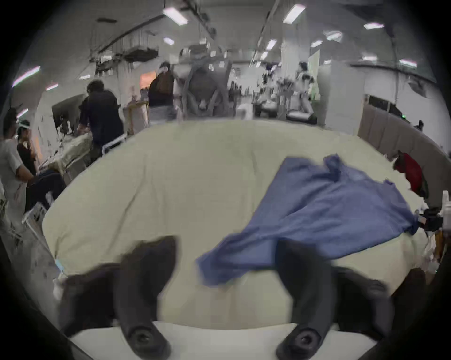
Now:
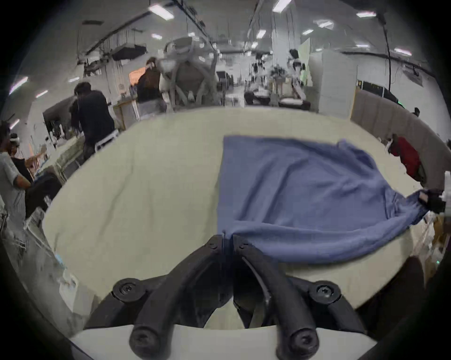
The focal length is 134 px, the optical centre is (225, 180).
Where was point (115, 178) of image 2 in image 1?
[127, 184]
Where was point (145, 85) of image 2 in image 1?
[157, 89]
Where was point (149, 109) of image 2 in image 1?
[159, 115]
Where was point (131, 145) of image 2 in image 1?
[142, 150]
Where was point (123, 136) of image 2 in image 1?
[134, 140]
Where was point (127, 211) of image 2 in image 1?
[142, 221]
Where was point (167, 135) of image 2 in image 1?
[180, 144]
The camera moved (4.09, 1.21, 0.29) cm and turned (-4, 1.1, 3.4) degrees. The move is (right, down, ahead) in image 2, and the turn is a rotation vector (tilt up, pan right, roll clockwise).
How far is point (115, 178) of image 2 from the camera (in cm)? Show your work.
Match in image 1: (127, 184)
Lens distortion: too large to triangulate
Depth by eye ≈ 33.3 cm
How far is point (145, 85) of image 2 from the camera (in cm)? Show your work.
Match in image 1: (157, 89)
Lens distortion: too large to triangulate
Depth by eye ≈ 101.7 cm
